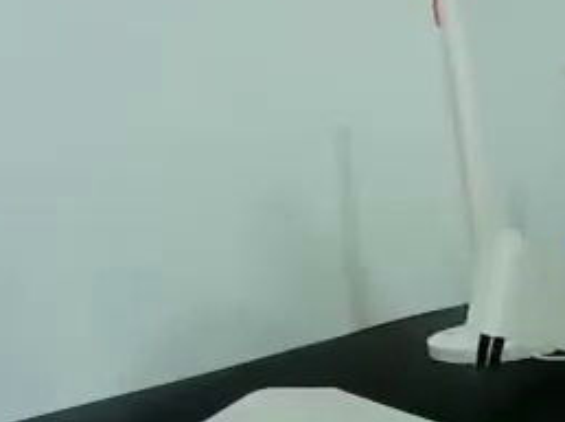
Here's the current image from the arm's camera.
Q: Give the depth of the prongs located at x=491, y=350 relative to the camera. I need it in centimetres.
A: The distance between the lens and the prongs located at x=491, y=350 is 18.9 centimetres.
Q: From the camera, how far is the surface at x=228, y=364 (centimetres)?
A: In camera coordinates, the surface at x=228, y=364 has a depth of 59.2 centimetres.
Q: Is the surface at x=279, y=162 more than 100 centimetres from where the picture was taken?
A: No
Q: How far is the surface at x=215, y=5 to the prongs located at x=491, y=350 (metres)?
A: The segment joining the surface at x=215, y=5 and the prongs located at x=491, y=350 has a length of 0.648 metres.
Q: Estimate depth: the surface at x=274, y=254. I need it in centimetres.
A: From where the picture was taken, the surface at x=274, y=254 is about 65.0 centimetres away.
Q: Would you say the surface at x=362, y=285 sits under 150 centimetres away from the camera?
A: Yes
